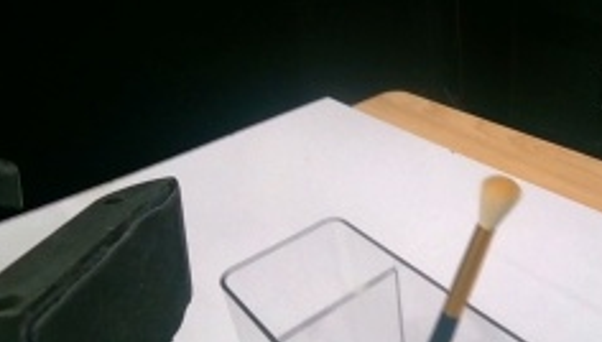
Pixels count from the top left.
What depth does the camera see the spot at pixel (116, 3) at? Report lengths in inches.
I'd estimate 41.6 inches.
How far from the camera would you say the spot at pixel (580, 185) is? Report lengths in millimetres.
About 449 millimetres.
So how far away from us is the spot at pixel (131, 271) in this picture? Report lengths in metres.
It's 0.079 metres away.
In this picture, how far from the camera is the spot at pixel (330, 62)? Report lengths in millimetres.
1352 millimetres or so.
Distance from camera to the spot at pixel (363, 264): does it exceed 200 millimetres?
yep
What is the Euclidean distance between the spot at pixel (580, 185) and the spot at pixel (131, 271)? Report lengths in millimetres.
454 millimetres
